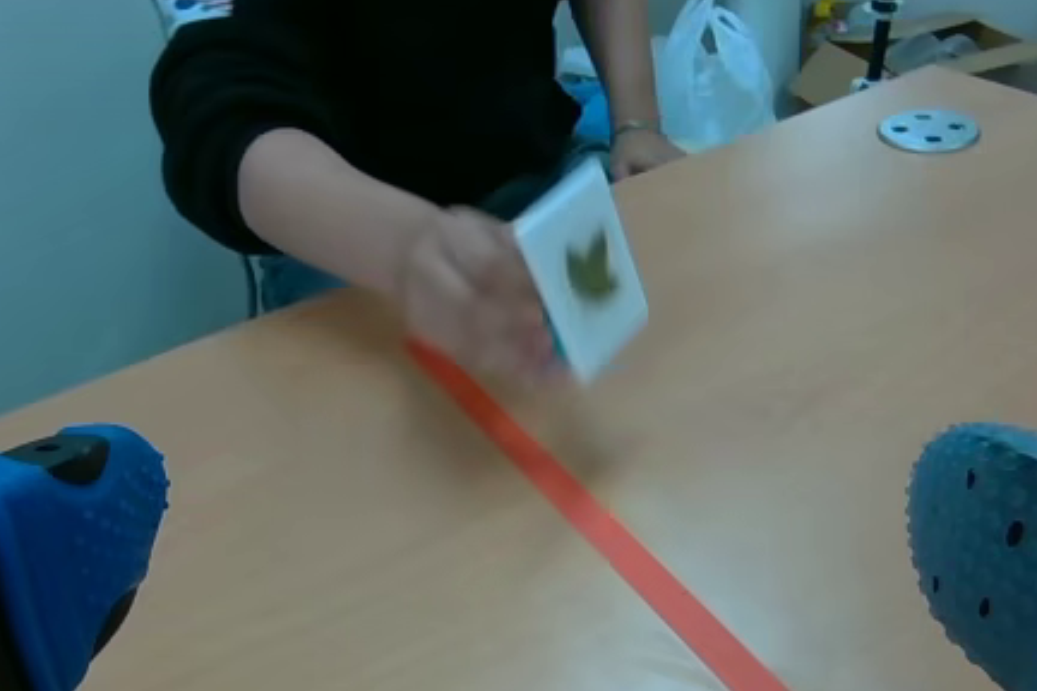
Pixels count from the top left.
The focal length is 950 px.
Looking at this picture, how long is the white card seen at (570, 236)?
1. 15.6 cm
2. 3.0 cm
3. 9.0 cm
4. 5.3 cm
3
